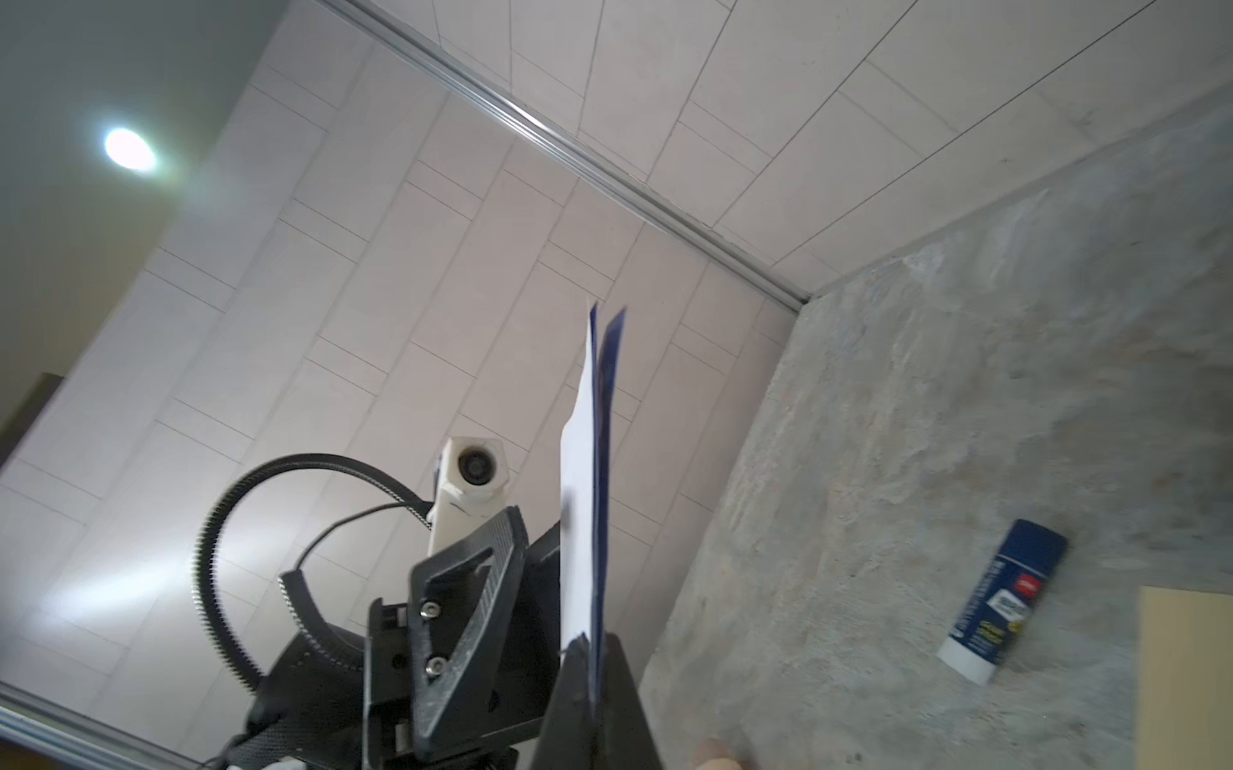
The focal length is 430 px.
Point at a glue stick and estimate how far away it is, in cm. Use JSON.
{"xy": [1004, 600], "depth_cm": 26.0}
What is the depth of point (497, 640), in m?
0.147
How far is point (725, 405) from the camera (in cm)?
76.6
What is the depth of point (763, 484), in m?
0.594
